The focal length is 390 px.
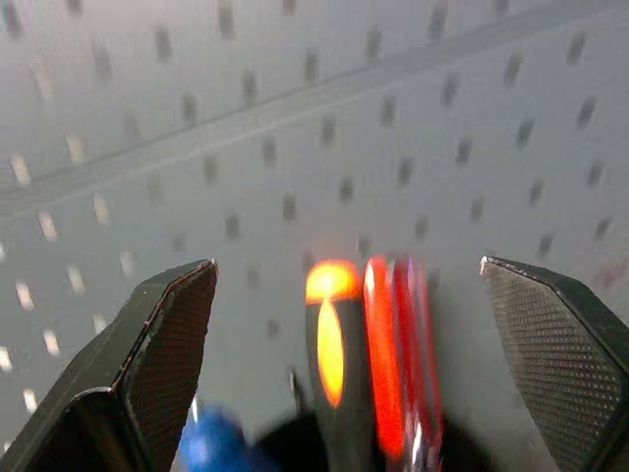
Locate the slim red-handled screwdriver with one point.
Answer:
(394, 344)

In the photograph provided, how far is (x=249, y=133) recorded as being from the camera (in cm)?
16.6

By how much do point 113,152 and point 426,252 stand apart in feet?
0.48

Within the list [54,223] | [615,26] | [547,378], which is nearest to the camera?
[547,378]

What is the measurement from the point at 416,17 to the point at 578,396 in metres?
0.14

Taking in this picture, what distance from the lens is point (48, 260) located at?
0.18 metres

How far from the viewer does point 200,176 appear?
17.1cm

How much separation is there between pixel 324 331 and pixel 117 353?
0.09 metres

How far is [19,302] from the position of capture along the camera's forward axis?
187mm

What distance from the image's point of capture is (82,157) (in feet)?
0.56

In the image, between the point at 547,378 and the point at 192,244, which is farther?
the point at 192,244

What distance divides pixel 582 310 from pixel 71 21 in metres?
0.20

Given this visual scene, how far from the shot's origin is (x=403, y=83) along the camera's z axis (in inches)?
6.28

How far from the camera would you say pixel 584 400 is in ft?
0.21

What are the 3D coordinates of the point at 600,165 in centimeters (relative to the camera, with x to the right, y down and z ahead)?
(12.7, -3.2, 16.8)

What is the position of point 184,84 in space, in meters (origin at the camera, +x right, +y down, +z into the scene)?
(-0.054, -0.064, 0.160)

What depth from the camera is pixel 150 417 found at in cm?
6.5
